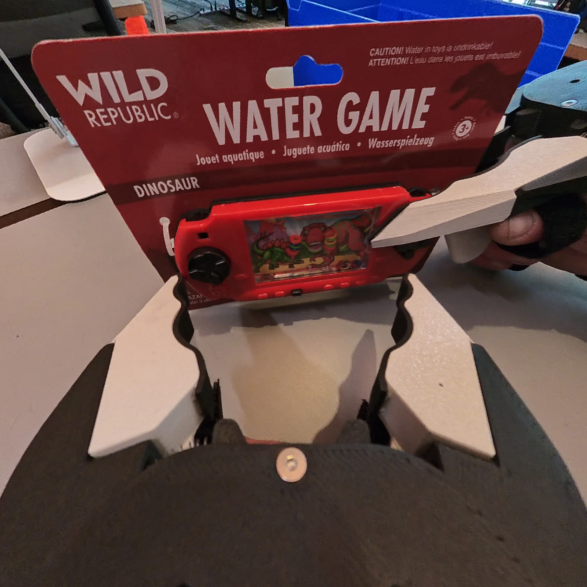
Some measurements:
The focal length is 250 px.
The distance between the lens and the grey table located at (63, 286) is 200 mm.
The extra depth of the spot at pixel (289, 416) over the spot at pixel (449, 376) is 83 mm.
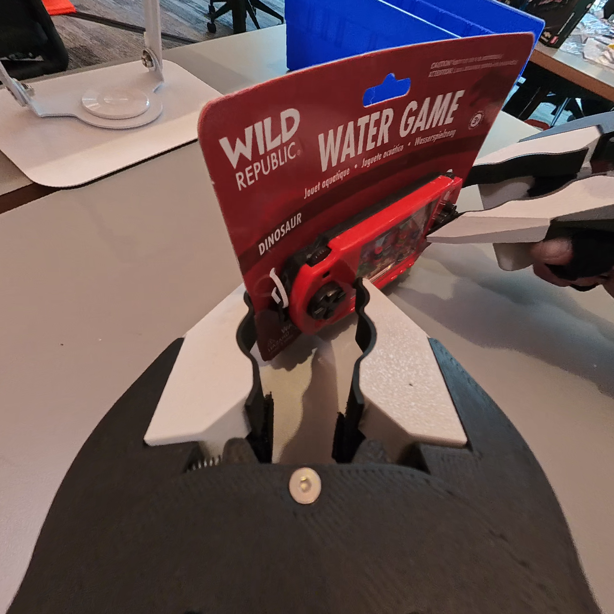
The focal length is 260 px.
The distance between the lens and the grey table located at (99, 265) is 194 mm.
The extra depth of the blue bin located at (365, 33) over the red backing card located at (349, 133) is 197 mm.
